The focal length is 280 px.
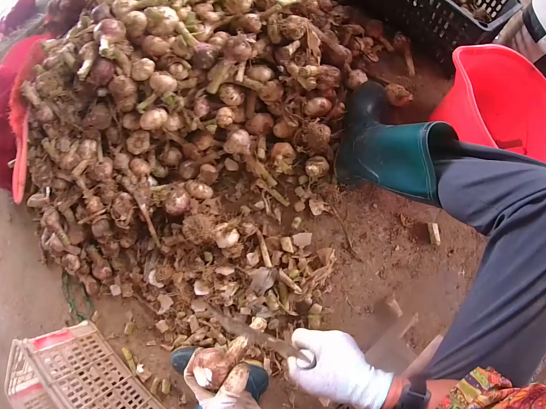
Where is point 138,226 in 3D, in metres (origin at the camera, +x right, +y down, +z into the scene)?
(-0.322, 0.044, 0.616)

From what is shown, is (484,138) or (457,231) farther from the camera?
(457,231)

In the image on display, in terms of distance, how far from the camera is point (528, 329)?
0.198m

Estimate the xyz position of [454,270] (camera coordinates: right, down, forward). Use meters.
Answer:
(0.415, 0.141, 0.531)

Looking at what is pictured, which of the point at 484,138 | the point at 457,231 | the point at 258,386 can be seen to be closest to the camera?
the point at 484,138

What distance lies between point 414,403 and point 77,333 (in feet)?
2.736

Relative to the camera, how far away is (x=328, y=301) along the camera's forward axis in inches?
21.95

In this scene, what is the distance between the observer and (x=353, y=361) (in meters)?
0.280

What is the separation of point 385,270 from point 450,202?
26.9 centimetres

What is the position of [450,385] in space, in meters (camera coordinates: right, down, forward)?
(0.207, 0.209, 0.228)

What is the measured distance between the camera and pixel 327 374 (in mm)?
266

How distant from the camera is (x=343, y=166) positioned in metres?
0.533

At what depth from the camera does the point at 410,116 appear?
604mm

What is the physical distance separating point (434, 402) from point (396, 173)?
33.6 cm

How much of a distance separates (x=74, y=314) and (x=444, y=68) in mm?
1297

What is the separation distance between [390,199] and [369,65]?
13.62 inches

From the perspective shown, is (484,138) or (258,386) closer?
(484,138)

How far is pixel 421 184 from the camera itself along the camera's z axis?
0.365 meters

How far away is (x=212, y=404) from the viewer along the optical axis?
10.07 inches

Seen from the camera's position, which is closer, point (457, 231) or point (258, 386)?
point (258, 386)

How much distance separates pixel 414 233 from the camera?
21.84 inches

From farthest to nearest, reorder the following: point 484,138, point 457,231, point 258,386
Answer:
1. point 457,231
2. point 258,386
3. point 484,138

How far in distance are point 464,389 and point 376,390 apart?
0.106 metres
